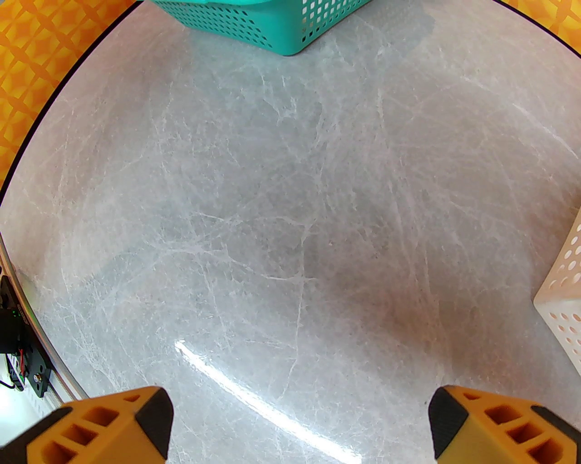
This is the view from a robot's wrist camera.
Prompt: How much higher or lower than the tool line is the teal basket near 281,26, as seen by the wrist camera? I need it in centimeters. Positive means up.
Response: 15.6

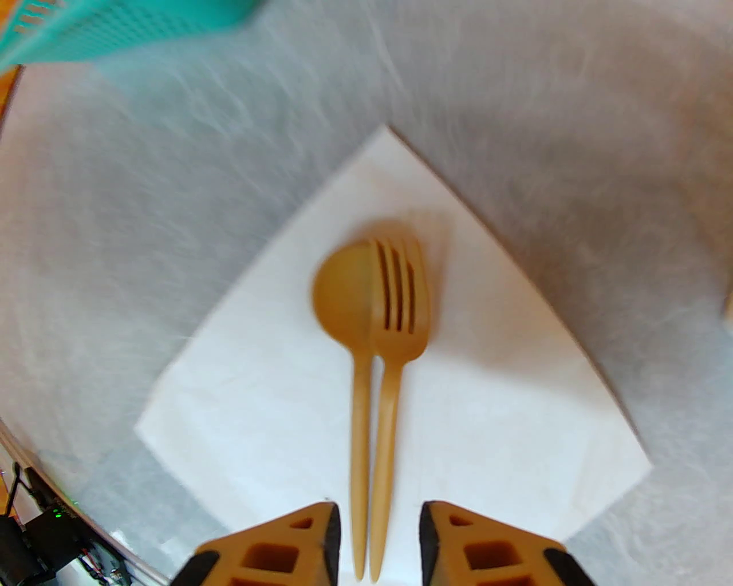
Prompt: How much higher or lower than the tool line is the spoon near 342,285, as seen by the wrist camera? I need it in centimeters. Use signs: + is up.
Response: 2.9

